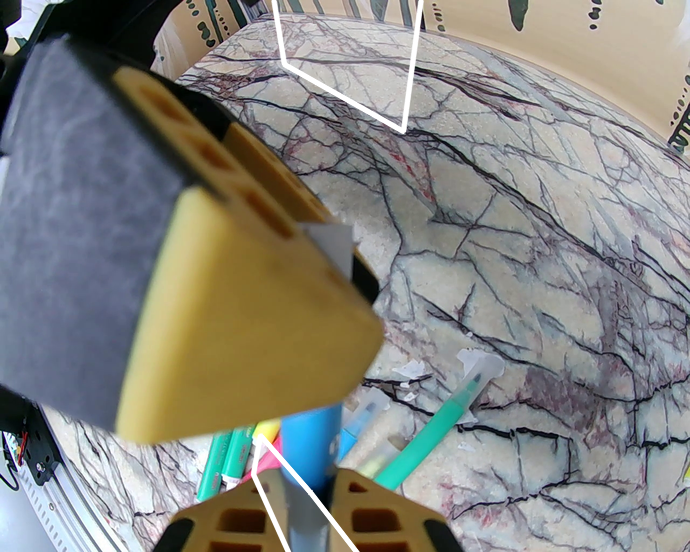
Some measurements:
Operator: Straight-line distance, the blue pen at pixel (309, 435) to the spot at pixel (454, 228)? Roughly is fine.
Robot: My estimate is 24 cm.
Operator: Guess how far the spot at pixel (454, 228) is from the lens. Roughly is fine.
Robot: About 27 cm from the camera.
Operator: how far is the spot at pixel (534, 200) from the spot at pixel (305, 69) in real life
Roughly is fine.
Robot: That's roughly 33 cm.
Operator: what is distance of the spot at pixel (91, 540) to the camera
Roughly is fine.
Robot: 24 cm or so.
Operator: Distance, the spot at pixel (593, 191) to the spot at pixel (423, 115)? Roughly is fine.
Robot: Estimated: 19 cm.
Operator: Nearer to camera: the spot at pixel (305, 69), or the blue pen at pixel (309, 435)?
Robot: The blue pen at pixel (309, 435) sits closer.
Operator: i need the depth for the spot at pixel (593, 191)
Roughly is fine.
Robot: Approximately 25 cm.
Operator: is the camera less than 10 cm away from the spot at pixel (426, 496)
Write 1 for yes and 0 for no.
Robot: 0
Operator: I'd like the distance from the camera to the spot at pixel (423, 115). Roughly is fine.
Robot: It's 33 cm away.
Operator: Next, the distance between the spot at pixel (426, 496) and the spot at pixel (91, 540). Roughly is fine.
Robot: approx 34 cm
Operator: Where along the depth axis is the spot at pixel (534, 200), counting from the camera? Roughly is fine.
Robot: Maybe 26 cm.
